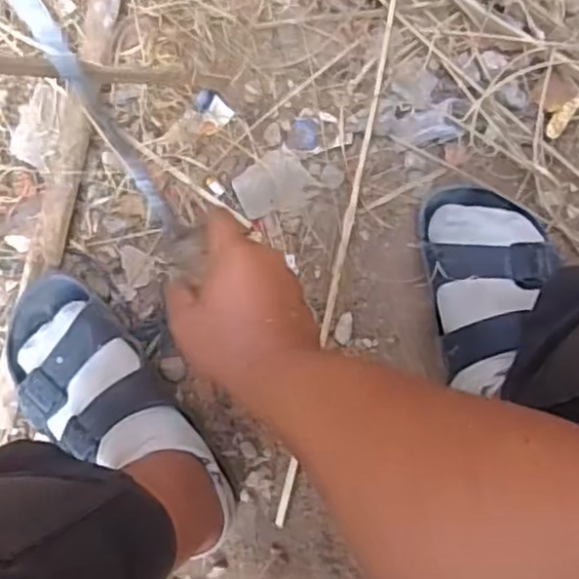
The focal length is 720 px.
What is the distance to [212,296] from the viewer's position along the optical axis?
1.483 feet

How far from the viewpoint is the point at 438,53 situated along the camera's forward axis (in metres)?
0.603

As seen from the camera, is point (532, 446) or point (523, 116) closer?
point (532, 446)

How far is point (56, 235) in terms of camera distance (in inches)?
24.58

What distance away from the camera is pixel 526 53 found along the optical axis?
0.583m

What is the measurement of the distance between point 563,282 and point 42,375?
1.359 feet

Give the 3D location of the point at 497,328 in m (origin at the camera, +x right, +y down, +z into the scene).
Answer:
(0.157, 0.028, 0.554)

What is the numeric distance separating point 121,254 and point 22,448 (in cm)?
20.3

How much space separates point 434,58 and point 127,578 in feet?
1.538

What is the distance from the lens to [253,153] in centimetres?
62.3

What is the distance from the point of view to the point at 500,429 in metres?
0.277

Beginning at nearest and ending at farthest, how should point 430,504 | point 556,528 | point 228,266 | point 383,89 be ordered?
point 556,528, point 430,504, point 228,266, point 383,89

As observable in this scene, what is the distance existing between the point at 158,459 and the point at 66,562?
0.629ft

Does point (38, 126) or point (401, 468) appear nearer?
point (401, 468)

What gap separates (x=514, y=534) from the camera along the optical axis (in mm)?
256

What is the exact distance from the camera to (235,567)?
0.673m

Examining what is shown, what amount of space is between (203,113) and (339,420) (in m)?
0.383

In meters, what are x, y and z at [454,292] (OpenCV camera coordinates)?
(0.132, 0.001, 0.583)

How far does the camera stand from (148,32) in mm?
597

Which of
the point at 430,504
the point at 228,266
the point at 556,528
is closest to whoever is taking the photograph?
the point at 556,528

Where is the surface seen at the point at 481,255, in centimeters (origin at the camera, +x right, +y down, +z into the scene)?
(15.5, -2.9, 58.8)

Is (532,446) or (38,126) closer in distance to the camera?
(532,446)

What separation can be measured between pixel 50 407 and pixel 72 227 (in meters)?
0.157
